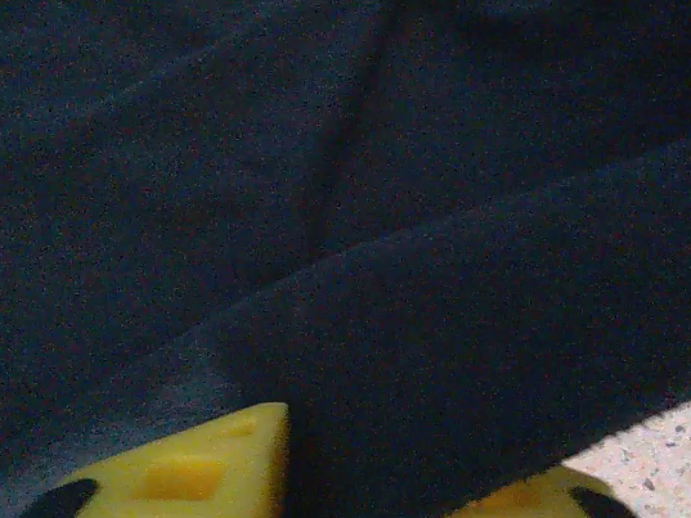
How do the spot at pixel (627, 458) and the spot at pixel (565, 498) compare, which is closer to the camera? Reply in plain English.
It's the spot at pixel (565, 498).
If you stretched a string from the spot at pixel (160, 474) straight to the spot at pixel (627, 458), how long would it be? Use centimeters. Reply in plain English.
The distance is about 15.5 cm.
What's the camera's distance to the spot at pixel (237, 424)? Use centimeters. Reply in plain English.
Close to 8.0 cm.
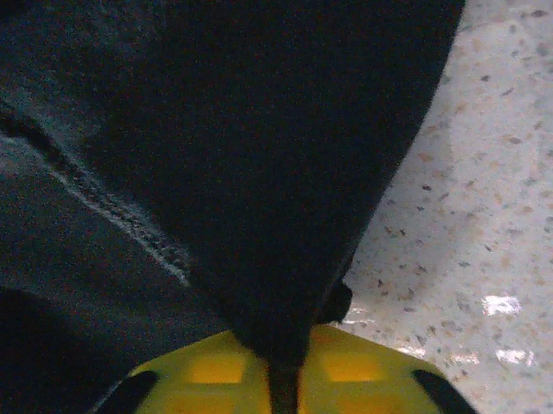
How do the spot at pixel (222, 352) and the spot at pixel (374, 322) compare, which is closer to the camera? Reply in plain English.
It's the spot at pixel (222, 352).
If you stretched a string from the spot at pixel (289, 332) straight to the spot at pixel (222, 352), how long would it be? Use centimeters. Reply in plain English.
The distance is about 1.7 cm.
What's the camera's distance to the spot at pixel (466, 294)? Use centimeters. Reply in plain English.
Close to 9.6 cm.
